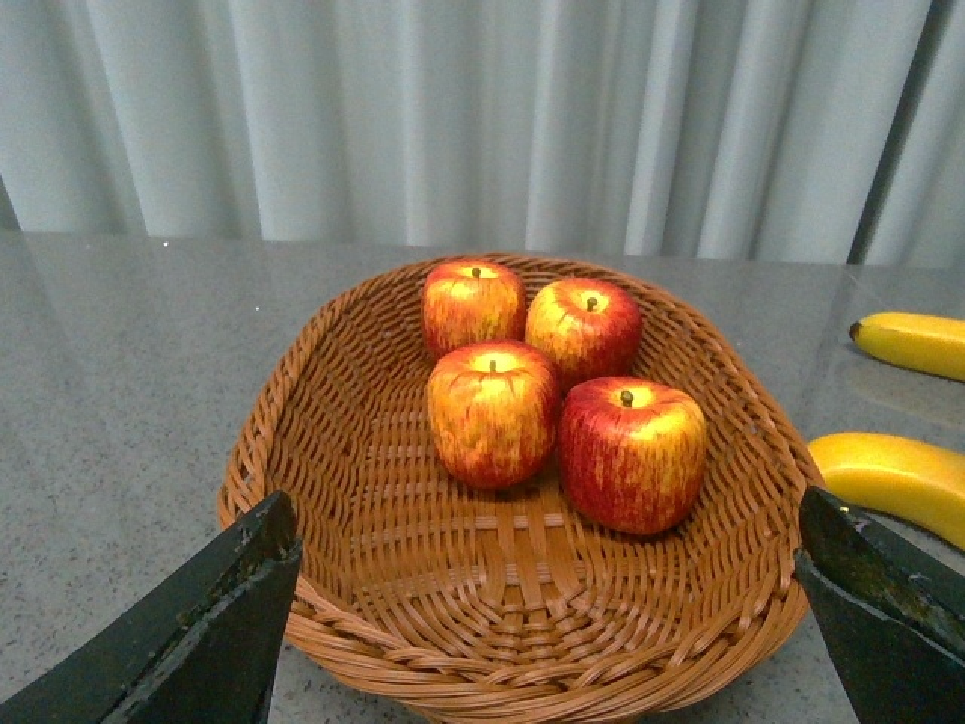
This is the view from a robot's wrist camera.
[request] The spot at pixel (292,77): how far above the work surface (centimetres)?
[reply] It's 16.9 centimetres up.
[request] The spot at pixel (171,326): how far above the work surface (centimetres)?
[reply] It's 0.0 centimetres up.
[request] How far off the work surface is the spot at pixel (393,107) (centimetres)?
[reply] Its height is 14.2 centimetres.
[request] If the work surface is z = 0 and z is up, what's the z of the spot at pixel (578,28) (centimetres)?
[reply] Its height is 21.6 centimetres.
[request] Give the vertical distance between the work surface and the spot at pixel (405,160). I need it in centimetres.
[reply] Its height is 9.2 centimetres.
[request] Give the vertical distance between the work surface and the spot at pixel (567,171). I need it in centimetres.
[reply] It's 8.4 centimetres up.
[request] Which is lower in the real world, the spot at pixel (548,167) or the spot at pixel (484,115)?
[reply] It's the spot at pixel (548,167).
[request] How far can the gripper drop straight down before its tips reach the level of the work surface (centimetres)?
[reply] The tips are 14.7 centimetres up.
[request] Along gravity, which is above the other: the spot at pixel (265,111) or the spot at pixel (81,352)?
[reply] The spot at pixel (265,111) is higher.
